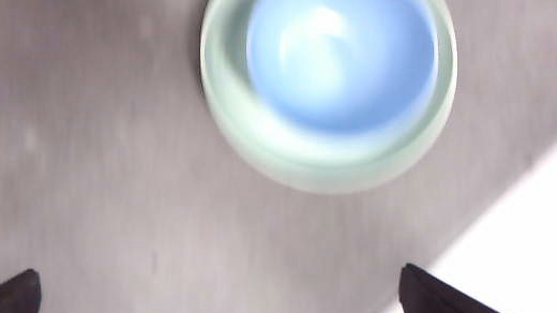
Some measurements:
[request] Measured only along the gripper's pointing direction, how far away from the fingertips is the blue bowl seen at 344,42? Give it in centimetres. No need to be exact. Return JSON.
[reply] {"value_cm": 30}
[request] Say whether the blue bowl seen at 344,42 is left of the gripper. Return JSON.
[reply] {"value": false}
